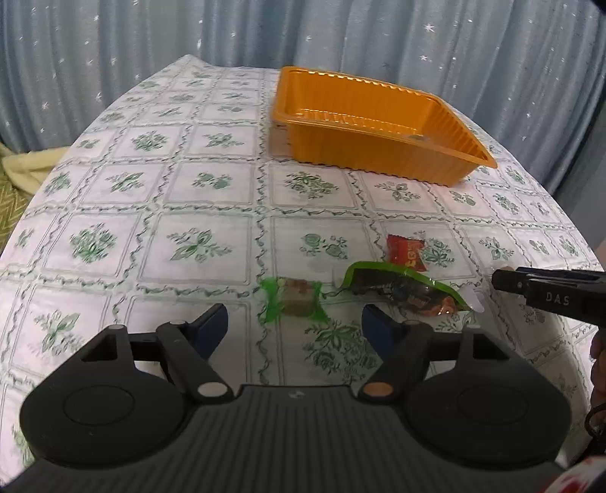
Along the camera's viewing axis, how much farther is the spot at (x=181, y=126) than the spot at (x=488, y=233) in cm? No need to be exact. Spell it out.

Seven centimetres

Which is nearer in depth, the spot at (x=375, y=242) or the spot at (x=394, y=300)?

The spot at (x=394, y=300)

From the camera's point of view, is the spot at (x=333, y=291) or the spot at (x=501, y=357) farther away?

The spot at (x=333, y=291)

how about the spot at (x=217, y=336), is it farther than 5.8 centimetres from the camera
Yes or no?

Yes

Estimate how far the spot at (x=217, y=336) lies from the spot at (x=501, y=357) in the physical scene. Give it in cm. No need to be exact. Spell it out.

Twelve centimetres

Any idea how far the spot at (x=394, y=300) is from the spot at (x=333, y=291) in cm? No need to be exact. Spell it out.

Four centimetres

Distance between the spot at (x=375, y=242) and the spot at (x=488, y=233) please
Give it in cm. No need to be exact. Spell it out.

Sixteen centimetres

